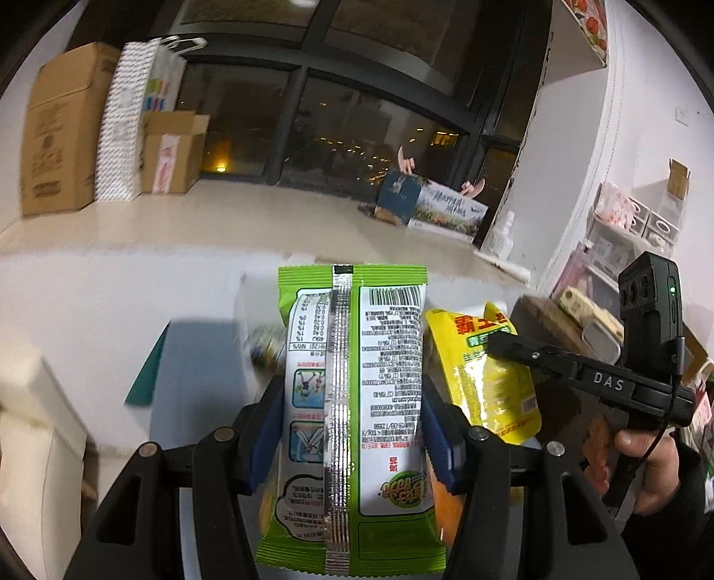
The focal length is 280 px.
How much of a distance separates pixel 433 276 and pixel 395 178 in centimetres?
49.3

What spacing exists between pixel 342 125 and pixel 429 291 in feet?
2.156

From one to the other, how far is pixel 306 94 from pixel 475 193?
66.2 cm

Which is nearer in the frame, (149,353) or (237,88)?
(149,353)

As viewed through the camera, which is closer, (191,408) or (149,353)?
(191,408)

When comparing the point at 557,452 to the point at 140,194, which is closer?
the point at 557,452

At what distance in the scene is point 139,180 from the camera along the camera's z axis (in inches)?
18.08

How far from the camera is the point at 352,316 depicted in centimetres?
12.5

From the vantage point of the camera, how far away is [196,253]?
1.151 feet

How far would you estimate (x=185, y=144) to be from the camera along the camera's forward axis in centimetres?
47.1

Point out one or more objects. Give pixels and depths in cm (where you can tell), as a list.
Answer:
- patterned bag [130,120]
- white seat [36,469]
- yellow pouch [487,379]: 17.7 cm

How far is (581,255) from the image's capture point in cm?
64.5

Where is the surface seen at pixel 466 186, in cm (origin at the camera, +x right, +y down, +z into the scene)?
(40.2, -43.4, 84.1)

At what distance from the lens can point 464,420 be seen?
9.0cm

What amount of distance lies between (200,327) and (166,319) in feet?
0.225

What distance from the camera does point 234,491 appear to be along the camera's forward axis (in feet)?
0.205

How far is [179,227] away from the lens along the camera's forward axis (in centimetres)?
38.9

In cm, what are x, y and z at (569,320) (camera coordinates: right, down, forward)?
(65.7, 3.4, 64.1)
